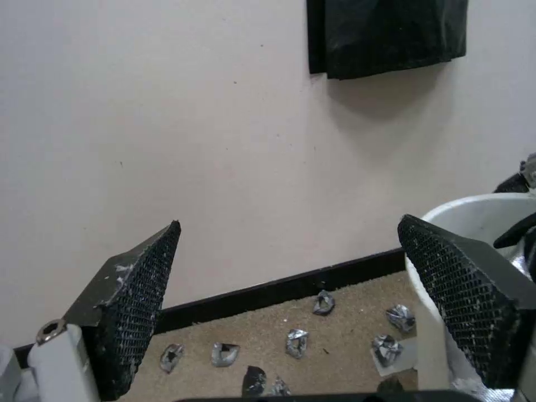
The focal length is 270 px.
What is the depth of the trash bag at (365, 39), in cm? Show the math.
Actual size ~ 29.6 cm
Edge pixels: (308, 39), (465, 39)
Apparent size = 465 - 308 = 157 px
Distance = focal length * actual size / apparent size = 270 * 29.6 / 157 = 50.9 cm
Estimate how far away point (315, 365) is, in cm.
56.9
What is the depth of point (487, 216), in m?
0.38
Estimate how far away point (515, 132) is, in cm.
61.0
